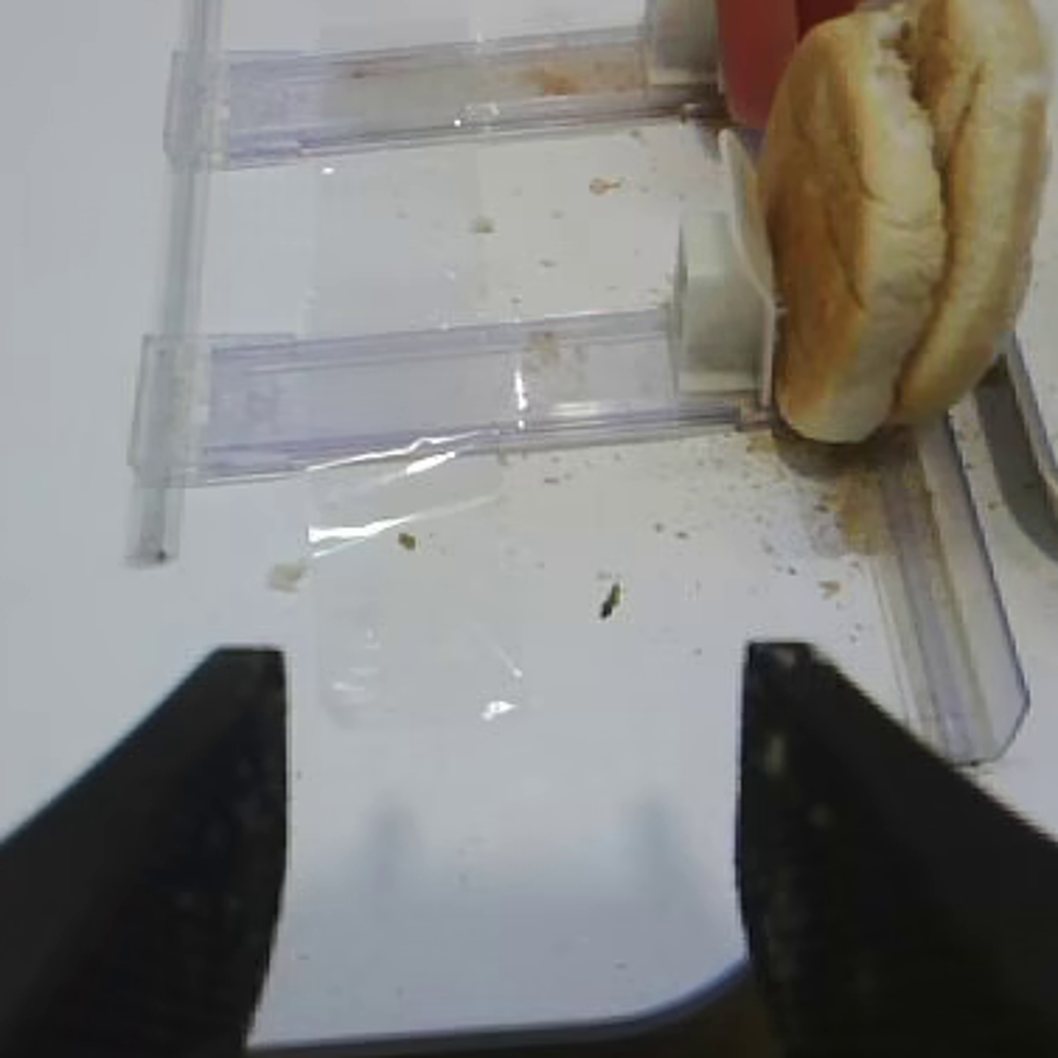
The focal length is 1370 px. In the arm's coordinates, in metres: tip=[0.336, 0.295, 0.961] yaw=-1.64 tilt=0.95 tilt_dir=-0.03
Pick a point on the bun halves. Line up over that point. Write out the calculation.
Bun halves: pixel (899, 195)
Going straight down, the gripper lands at: (551, 1042)
Error right in the image: about 0.068 m
Error up in the image: about 0.128 m
Image right, in the arm's axes = (cos(yaw), sin(yaw)) = (cos(-1.64), sin(-1.64)) = (-0.069, -0.998)
Image up, in the arm's axes = (-sin(yaw), cos(yaw)) = (0.998, -0.069)
Move = error right * image right + error up * image up = 0.068 * (-0.069, -0.998) + 0.128 * (0.998, -0.069) = (0.123, -0.077) m
New position = tip + move = (0.336, 0.295) + (0.123, -0.077) = (0.459, 0.218) m
Length of the move = sqrt(0.123^2 + (-0.077)^2) = 0.145 m
Already lined up (within 0.02 m)? 0.145 >= 0.02, so no
